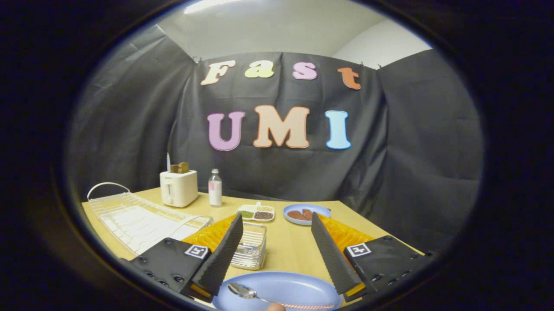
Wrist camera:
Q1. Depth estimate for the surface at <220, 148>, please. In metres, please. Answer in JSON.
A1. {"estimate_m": 0.905}

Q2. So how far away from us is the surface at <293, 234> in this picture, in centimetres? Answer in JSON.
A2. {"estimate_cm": 42.4}

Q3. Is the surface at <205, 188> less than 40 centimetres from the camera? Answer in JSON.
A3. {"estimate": false}

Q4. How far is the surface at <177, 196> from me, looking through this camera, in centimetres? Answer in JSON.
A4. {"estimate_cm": 46.9}

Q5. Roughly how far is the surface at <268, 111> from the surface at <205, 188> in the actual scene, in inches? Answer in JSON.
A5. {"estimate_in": 29.7}

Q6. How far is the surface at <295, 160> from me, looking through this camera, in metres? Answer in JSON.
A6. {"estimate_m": 0.928}

